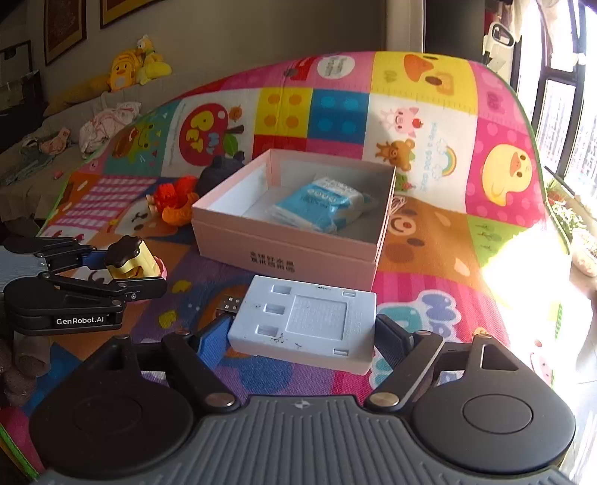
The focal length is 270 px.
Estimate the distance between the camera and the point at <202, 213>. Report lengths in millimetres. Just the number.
274

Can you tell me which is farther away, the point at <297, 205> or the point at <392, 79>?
point at <392, 79>

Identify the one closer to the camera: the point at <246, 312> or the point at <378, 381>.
point at <246, 312>

